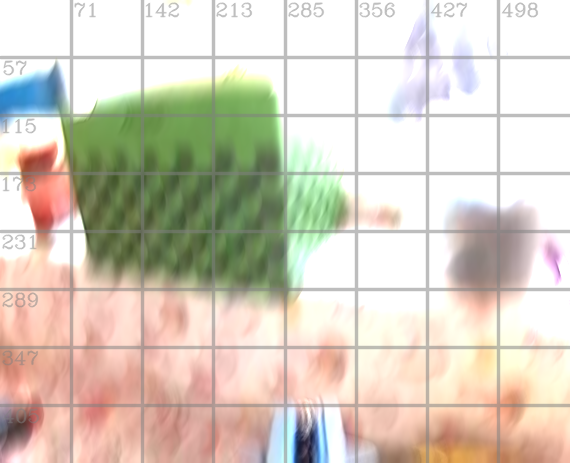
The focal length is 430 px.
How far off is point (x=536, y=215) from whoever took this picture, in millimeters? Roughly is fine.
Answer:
233
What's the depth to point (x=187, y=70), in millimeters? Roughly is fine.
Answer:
260
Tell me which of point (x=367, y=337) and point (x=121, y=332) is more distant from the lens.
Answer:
point (x=121, y=332)
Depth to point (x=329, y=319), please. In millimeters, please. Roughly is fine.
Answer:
281
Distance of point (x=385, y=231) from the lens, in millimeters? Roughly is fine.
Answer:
353
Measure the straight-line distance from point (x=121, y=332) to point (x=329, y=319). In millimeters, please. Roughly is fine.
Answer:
210
